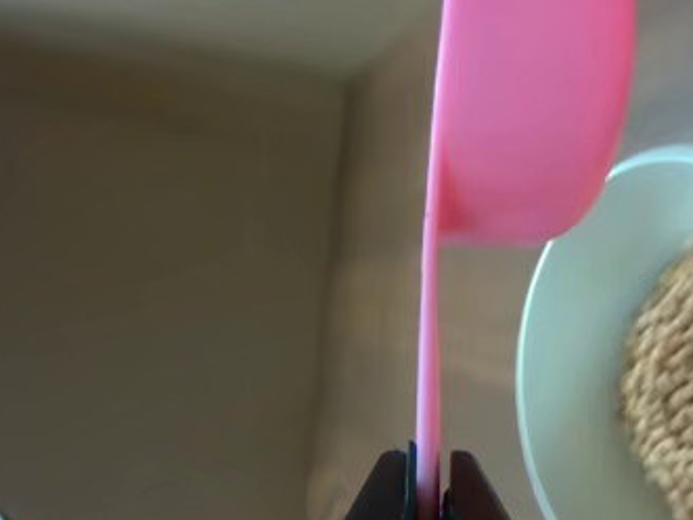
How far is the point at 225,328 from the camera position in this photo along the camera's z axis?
979mm

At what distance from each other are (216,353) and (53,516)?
28.6 centimetres

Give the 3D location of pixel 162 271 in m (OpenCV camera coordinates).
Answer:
(-0.243, 0.014, 0.949)

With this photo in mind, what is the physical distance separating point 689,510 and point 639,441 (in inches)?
1.42

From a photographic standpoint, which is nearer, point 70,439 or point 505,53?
point 505,53

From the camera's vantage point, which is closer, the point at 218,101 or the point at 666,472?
the point at 666,472

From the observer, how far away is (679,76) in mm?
366

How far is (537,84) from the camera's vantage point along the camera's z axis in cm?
10.6

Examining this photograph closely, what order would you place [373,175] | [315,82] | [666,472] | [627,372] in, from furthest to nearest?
[315,82] → [373,175] → [627,372] → [666,472]

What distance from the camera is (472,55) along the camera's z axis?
0.347 feet

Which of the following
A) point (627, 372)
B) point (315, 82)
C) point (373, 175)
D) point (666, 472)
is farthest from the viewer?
point (315, 82)

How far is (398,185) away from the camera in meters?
0.780

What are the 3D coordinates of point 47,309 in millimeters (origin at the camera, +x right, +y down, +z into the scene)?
(-376, 61, 915)

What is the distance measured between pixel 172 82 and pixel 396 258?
41.0cm

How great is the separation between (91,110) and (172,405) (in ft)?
1.331

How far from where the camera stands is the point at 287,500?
3.368 feet

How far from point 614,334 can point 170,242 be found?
732 millimetres

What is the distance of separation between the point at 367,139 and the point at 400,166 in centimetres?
13.5

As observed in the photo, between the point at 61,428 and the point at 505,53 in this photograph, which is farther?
the point at 61,428

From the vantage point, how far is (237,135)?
3.158ft

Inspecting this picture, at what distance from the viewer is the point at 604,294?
31.0cm

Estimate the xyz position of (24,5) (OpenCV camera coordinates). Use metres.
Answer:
(-0.380, -0.304, 0.843)

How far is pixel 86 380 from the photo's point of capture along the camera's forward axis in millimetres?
934
